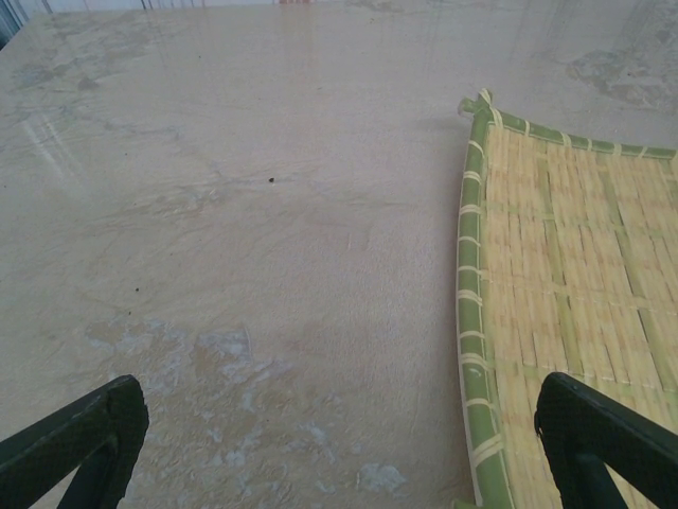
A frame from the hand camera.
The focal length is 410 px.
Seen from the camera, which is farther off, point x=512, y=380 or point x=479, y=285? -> point x=479, y=285
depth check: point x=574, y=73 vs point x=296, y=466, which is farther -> point x=574, y=73
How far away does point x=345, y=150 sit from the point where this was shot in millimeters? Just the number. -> 253
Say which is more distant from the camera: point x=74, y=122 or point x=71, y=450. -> point x=74, y=122
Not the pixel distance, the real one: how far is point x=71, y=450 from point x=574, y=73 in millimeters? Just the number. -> 364
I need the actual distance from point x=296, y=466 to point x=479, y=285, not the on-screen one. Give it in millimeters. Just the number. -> 104
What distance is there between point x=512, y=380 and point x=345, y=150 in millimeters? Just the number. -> 160
